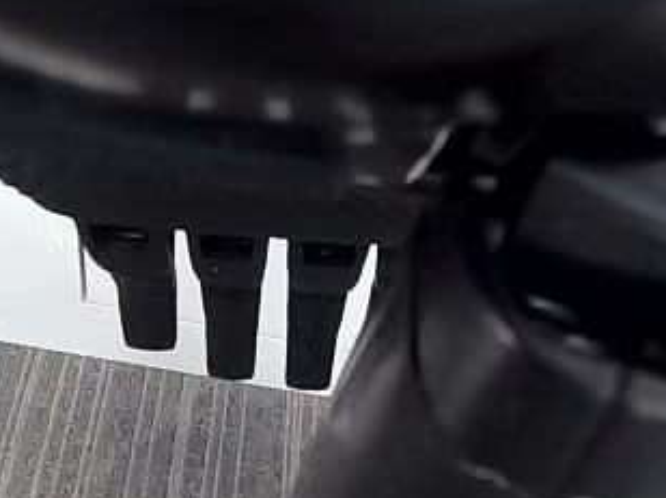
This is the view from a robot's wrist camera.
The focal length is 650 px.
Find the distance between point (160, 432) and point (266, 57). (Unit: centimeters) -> Around 65.8 centimeters.
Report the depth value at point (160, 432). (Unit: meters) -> The depth is 0.655 meters.
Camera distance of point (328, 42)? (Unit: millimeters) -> Maybe 53 millimeters.
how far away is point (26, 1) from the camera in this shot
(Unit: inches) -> It's about 2.0 inches away.
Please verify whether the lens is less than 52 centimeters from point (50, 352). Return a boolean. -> false
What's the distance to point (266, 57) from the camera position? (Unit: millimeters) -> 54 millimeters, roughly.
